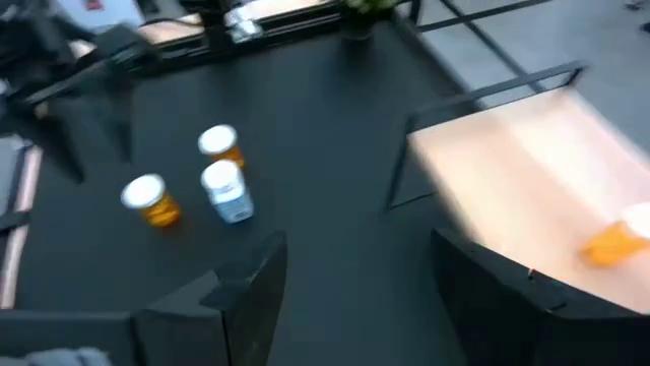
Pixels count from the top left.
Prompt: The small orange bottle at pixel (624, 238) stays put; if you carried the round white cap at pixel (221, 179) there, would you move it right or left across the image?
Response: right

Prompt: So if the arm pushes the gripper 0.4 metres forward, do the fingertips end up past the round white cap at pixel (221, 179) or not? (yes/no)
Response: yes

Prompt: From the camera's point of view, does the small orange bottle at pixel (624, 238) need to move closer or farther to get to the round white cap at pixel (221, 179)?
Response: farther

